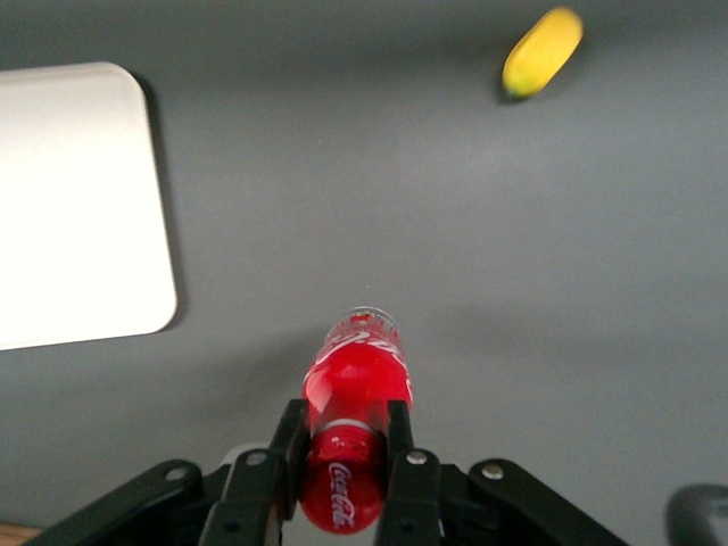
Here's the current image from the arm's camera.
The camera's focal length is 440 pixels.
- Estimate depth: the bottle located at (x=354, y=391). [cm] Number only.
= 16.3
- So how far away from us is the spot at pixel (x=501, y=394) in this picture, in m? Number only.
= 0.475
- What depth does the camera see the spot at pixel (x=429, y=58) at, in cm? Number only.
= 43.7
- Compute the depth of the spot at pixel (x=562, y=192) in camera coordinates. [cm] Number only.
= 45.7
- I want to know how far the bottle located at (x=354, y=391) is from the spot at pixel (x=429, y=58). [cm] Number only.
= 38.4
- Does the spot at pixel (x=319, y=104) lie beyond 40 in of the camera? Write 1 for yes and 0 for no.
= 0
